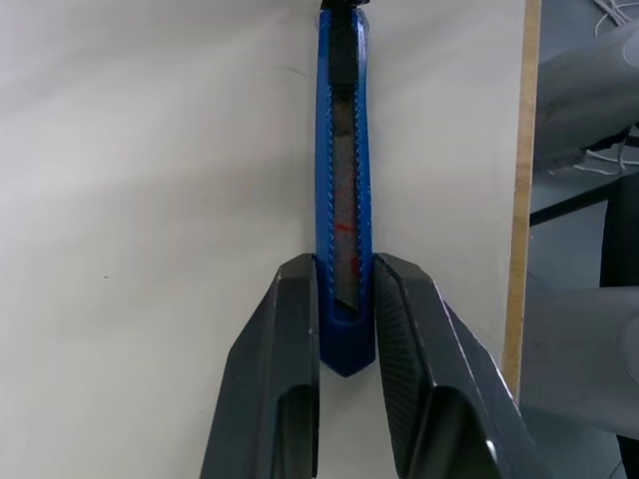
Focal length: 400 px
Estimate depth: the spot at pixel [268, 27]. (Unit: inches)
4.7

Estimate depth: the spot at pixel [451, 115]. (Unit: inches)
4.5

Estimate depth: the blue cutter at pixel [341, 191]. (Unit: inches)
3.8

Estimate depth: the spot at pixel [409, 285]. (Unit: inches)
2.9

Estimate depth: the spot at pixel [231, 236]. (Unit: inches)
4.1

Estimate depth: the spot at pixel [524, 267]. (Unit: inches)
4.2

